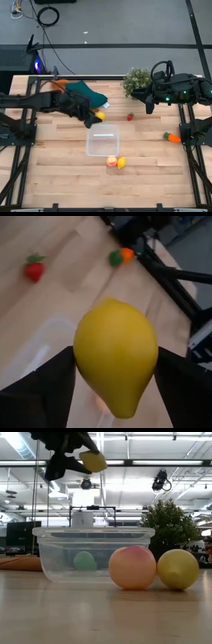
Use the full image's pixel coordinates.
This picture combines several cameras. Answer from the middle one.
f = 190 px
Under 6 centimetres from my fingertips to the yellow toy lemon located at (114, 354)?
yes
